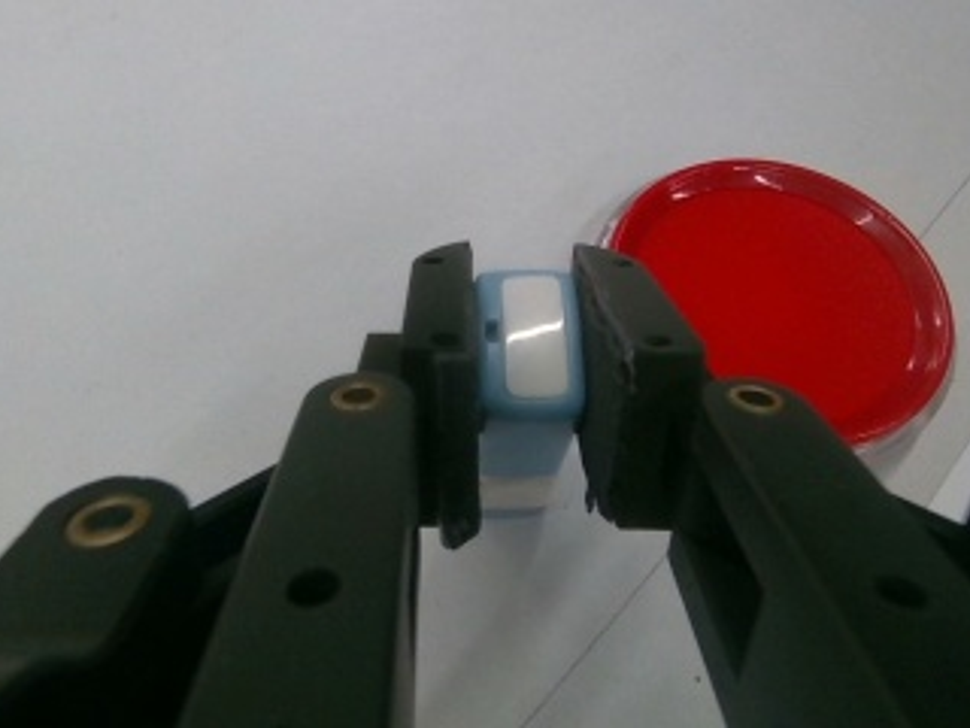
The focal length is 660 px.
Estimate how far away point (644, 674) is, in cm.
12.0
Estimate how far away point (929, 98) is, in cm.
19.2
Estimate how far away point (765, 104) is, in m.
0.191
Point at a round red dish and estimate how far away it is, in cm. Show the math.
Location: (795, 271)
Edge pixels: (633, 204), (948, 365)
Apparent span = sqrt((948 - 633)**2 + (365 - 204)**2) = 354 px
Real span ~ 7.4 cm
Depth = focal length * real span / apparent span = 660 * 7.4 / 354 = 13.8 cm
